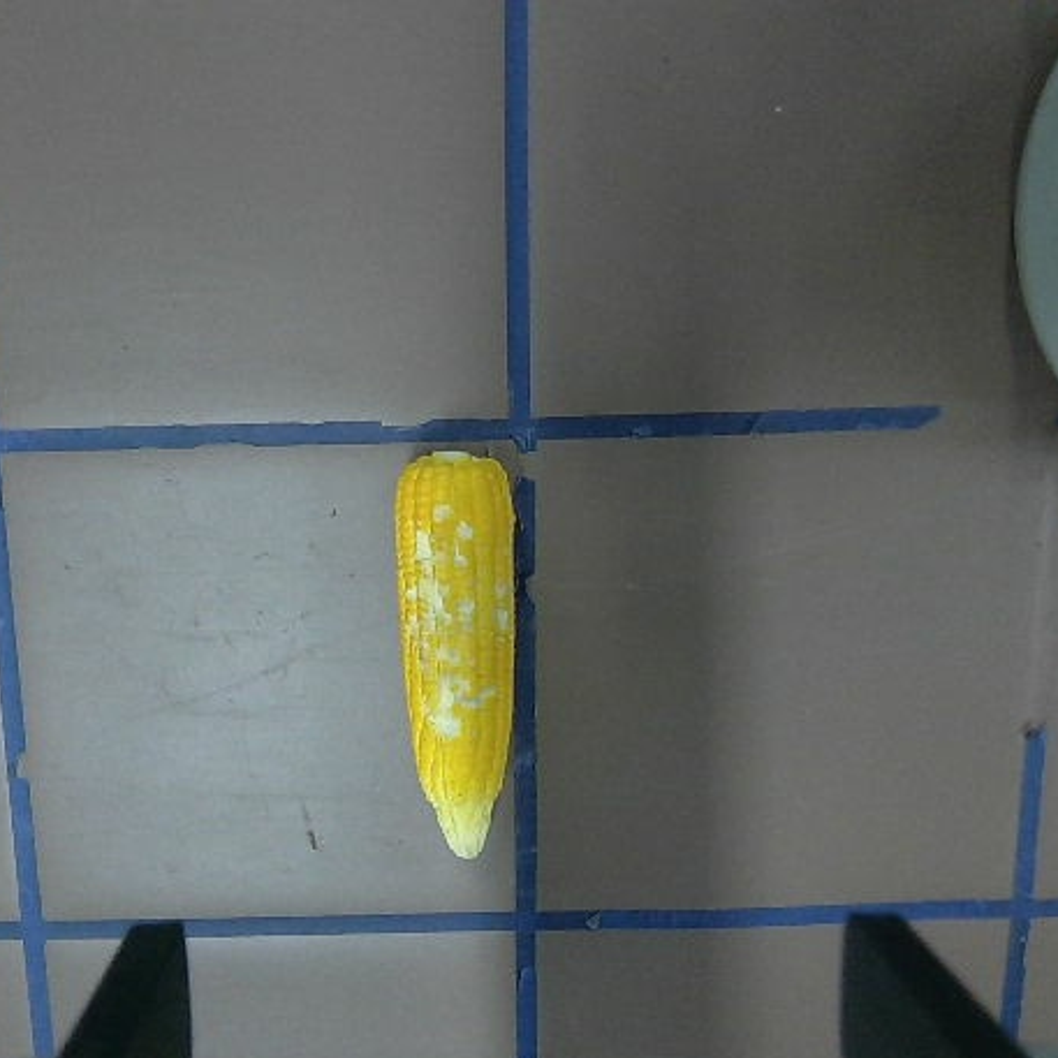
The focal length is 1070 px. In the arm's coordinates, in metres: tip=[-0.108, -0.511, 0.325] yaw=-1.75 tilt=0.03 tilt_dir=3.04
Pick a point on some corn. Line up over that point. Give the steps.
Corn: at (454, 510)
Spot straight below the gripper: (456, 601)
Gap right in the picture ≈ 0.000 m
Gap up in the picture ≈ 0.038 m
Picture right, in the arm's axes = (cos(yaw), sin(yaw)) = (cos(-1.75), sin(-1.75)) = (-0.178, -0.984)
Picture up, in the arm's axes = (-sin(yaw), cos(yaw)) = (0.984, -0.178)
Move = gap right × picture right + gap up × picture up = 0.000 × (-0.178, -0.984) + 0.038 × (0.984, -0.178) = (0.037, -0.007) m
Target = tip + move = (-0.108, -0.511) + (0.037, -0.007) = (-0.071, -0.518) m
Distance to move = √(0.037² + (-0.007)²) = 0.038 m
Lined up already (within 0.02 m)? 0.038 ≥ 0.02, so no
